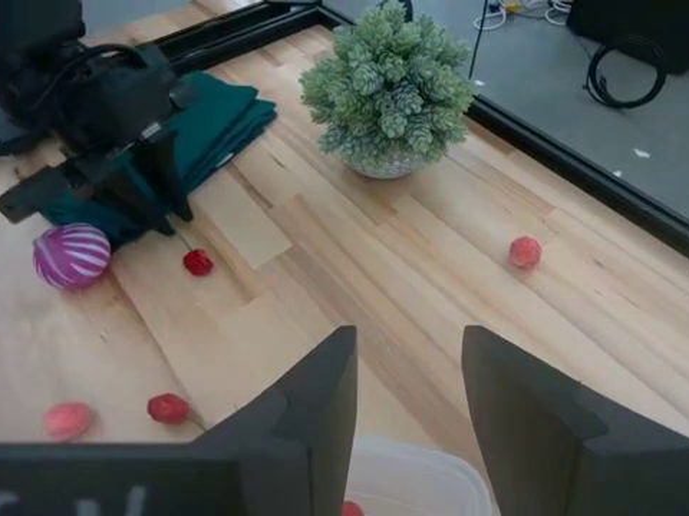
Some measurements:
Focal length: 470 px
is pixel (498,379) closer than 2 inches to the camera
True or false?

False.

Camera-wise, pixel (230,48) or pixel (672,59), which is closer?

Pixel (230,48).

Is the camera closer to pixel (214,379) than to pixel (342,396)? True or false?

False.

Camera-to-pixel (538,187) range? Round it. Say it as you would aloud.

Eighteen inches.

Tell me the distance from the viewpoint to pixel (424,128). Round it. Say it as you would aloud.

Fourteen inches.

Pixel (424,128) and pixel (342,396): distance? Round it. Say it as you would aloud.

Twelve inches.

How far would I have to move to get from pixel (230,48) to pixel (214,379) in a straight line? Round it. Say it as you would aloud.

Eighteen inches.

